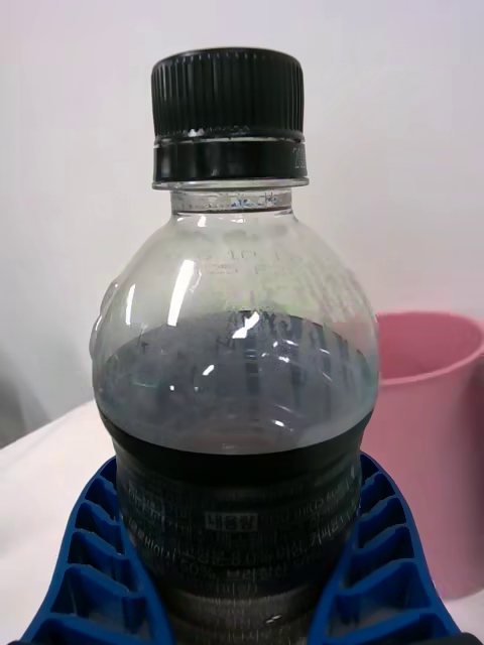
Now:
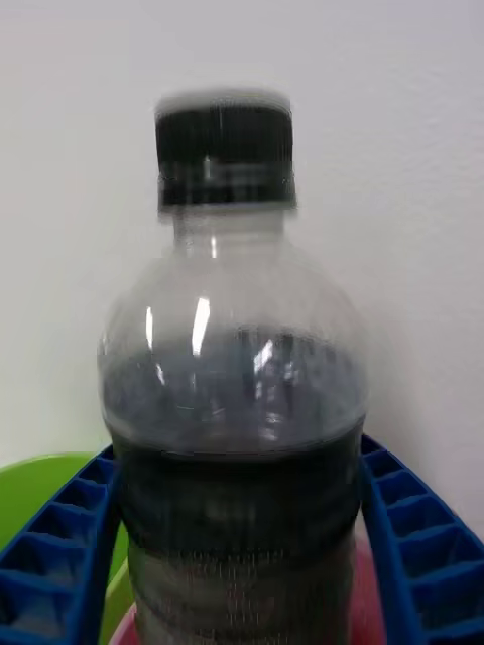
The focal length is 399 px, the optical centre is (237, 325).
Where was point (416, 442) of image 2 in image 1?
[447, 249]
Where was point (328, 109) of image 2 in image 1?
[375, 94]
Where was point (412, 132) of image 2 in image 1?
[414, 94]
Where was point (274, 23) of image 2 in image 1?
[347, 64]
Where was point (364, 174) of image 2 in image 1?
[396, 118]
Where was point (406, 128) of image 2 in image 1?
[411, 93]
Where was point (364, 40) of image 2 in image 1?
[387, 62]
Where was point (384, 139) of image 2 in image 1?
[402, 100]
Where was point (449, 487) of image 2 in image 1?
[469, 271]
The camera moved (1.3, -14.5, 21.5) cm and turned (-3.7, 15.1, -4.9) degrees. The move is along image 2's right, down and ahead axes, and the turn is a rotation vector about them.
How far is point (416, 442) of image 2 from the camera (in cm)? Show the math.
In image 1: (447, 249)
Lens distortion: small
Without the rotation = (447, 249) rotated by (3.7, -15.1, 4.9) degrees = (334, 243)
Disparity in y = 243 − 442 = -199 px
Pixels from centre = 243 − 325 = -82 px
Depth = (focal length × move down − pixels from centre × move ahead) / disparity = (399 × (-14.5) − (-82) × 21.5) / (-199) = (-5785.5 − (-1763)) / (-199) = -4022.5 / (-199) = 20.2 cm
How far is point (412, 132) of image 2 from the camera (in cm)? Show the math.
In image 1: (414, 94)
Lens distortion: small
Without the rotation = (414, 94) rotated by (3.7, -15.1, 4.9) degrees = (322, 90)
Disparity in x = 322 − 412 = -90 px
Pixels from centre = 322 − 237 = 85 px
Depth = (focal length × move right − pixels from centre × move ahead) / disparity = (399 × 1.3 − 85 × 21.5) / (-90) = (518.7 − 1827.5) / (-90) = -1308.8 / (-90) = 14.5 cm
